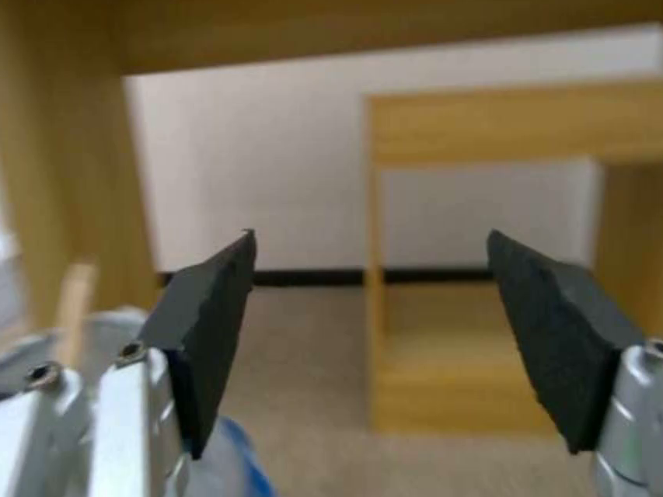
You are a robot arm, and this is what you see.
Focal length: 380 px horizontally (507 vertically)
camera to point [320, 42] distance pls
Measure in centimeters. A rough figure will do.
About 91 cm from the camera.

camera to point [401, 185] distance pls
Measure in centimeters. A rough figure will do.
About 123 cm from the camera.

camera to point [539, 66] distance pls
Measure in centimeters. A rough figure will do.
About 110 cm from the camera.

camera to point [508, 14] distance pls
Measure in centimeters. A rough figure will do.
About 83 cm from the camera.

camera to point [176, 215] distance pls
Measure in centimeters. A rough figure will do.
About 137 cm from the camera.

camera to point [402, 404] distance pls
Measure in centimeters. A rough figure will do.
About 68 cm from the camera.

